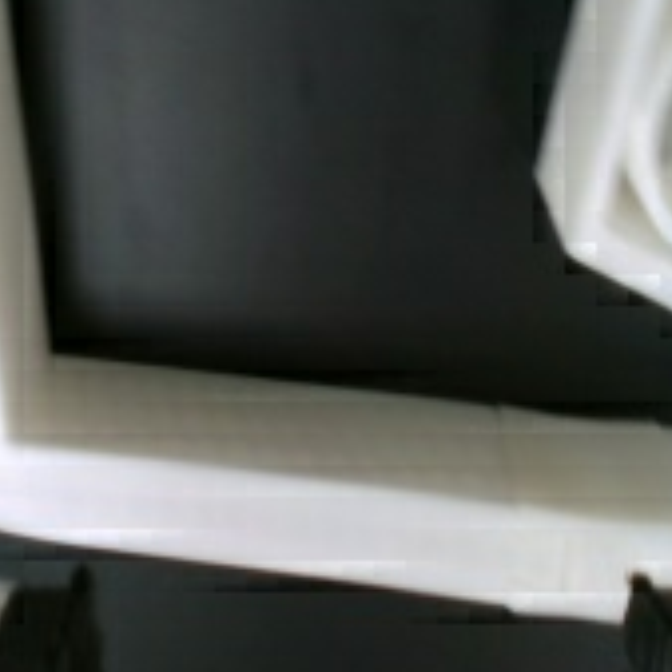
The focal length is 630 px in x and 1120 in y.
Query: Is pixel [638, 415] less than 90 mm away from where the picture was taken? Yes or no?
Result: No
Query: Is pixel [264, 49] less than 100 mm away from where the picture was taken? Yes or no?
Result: No
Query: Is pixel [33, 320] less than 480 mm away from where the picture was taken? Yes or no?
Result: Yes
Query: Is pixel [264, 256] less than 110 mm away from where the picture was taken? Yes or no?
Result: No
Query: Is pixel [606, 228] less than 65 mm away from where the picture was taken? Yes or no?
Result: No
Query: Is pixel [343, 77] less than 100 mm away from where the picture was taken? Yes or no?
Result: No
